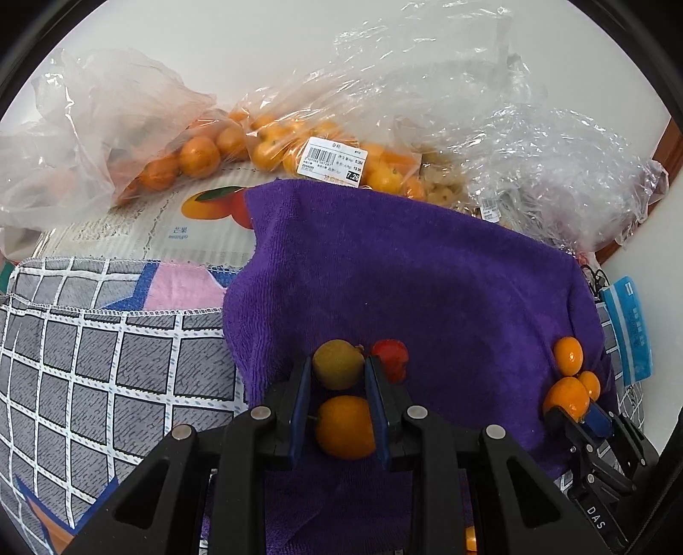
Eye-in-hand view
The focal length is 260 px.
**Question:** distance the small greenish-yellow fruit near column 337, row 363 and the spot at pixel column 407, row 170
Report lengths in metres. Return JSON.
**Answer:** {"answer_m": 0.178}

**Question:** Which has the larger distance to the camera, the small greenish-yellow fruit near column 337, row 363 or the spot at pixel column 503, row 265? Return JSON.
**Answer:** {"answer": "spot at pixel column 503, row 265"}

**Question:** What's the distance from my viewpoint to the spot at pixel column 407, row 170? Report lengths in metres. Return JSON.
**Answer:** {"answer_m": 0.207}

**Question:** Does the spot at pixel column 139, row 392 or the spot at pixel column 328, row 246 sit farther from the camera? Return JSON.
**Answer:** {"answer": "spot at pixel column 328, row 246"}

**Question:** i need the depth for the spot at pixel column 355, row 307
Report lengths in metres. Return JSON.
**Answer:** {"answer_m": 0.160}

